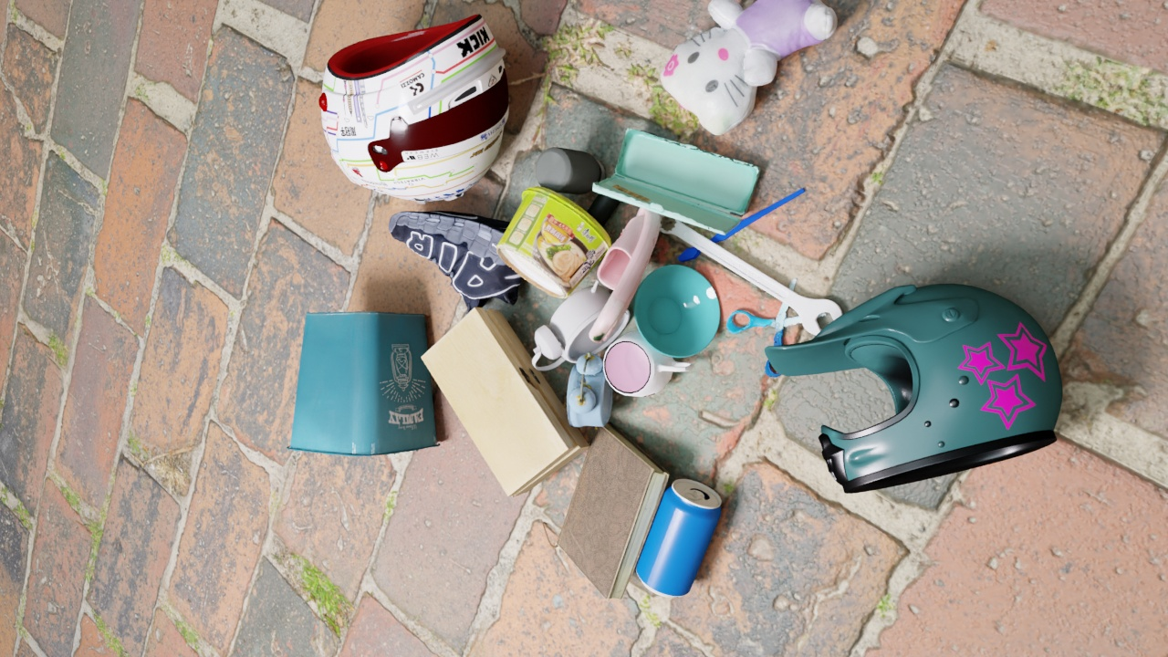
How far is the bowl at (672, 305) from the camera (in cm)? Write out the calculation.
Edge pixels: (677, 264), (677, 358)
Real size ≈ 12.4 cm
Size in pixels = 358 - 264 = 94 px
Focal length ≈ 840 px
Distance = focal length · real size / size in pixels = 840 · 12.4 / 94 = 110.8 cm
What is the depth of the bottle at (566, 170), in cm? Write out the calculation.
Edge pixels: (535, 167), (605, 175)
Real size ≈ 9.7 cm
Size in pixels = √((605 - 535)² + (175 - 167)²) = 70 px
Distance = focal length · real size / size in pixels = 840 · 9.7 / 70 = 116.4 cm
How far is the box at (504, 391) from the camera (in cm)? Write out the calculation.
Edge pixels: (455, 324), (551, 474)
Real size ≈ 25.7 cm
Size in pixels = √((551 - 455)² + (474 - 324)²) = 178 px
Distance = focal length · real size / size in pixels = 840 · 25.7 / 178 = 121.3 cm
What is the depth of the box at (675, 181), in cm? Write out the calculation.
Edge pixels: (617, 162), (749, 203)
Real size ≈ 17.6 cm
Size in pixels = √((749 - 617)² + (203 - 162)²) = 138 px
Distance = focal length · real size / size in pixels = 840 · 17.6 / 138 = 107.1 cm
